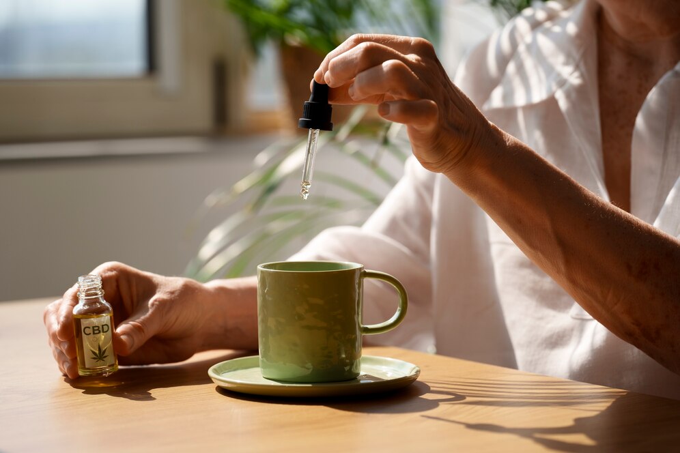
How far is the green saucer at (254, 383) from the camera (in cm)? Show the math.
Endpoints: (208, 375), (418, 375)
Actual size ≈ 15.1 cm
Apparent size = 418 - 208 = 210 px
Focal length ≈ 1510 px
Distance from the camera = focal length * actual size / apparent size = 1510 * 15.1 / 210 = 108.6 cm
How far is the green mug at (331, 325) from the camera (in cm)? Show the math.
Endpoints: (258, 314), (406, 314)
Actual size ≈ 10.5 cm
Apparent size = 406 - 258 = 148 px
Distance from the camera = focal length * actual size / apparent size = 1510 * 10.5 / 148 = 107.1 cm
